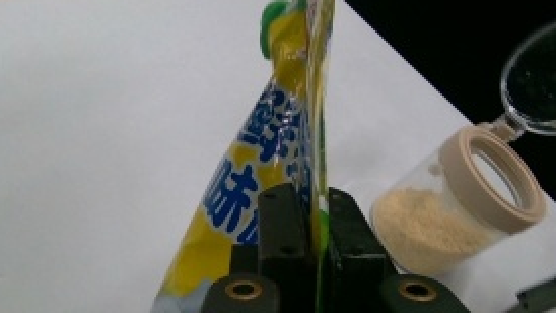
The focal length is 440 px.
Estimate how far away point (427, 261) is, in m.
0.32
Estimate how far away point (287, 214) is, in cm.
9.7
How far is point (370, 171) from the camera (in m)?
0.39
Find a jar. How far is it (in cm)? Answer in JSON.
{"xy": [467, 200], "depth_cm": 28.2}
